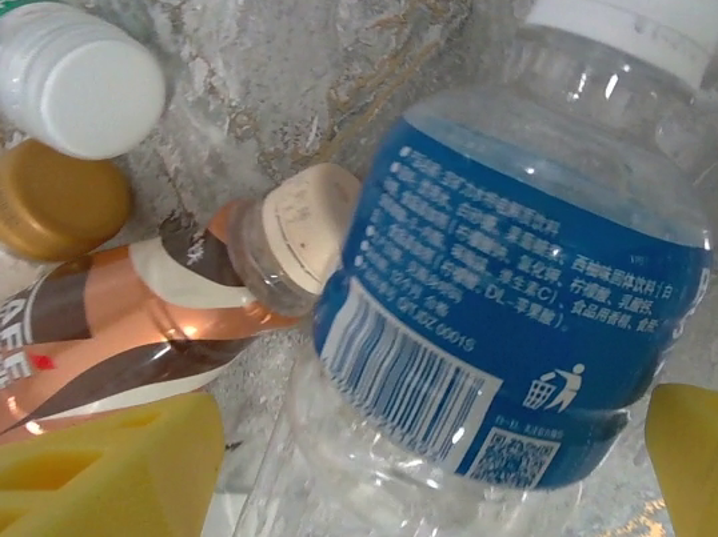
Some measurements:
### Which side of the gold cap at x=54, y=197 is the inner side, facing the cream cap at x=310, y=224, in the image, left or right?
Right.

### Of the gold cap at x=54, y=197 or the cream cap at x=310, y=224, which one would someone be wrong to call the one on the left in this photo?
The cream cap.

